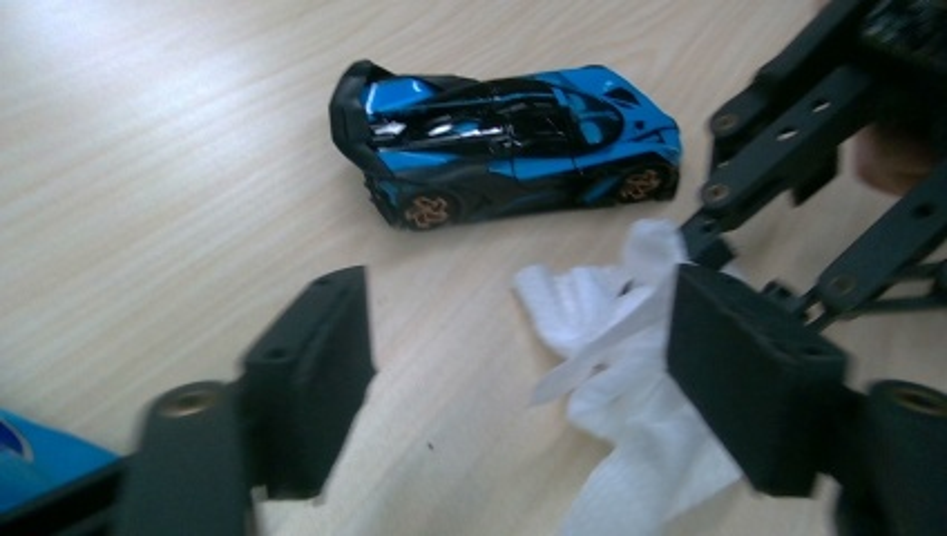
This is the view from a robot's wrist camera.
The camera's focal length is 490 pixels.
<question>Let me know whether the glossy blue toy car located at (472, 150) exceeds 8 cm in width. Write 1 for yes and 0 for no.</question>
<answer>0</answer>
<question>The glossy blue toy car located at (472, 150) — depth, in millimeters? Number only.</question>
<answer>183</answer>
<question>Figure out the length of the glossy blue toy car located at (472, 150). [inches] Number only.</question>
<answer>5.5</answer>
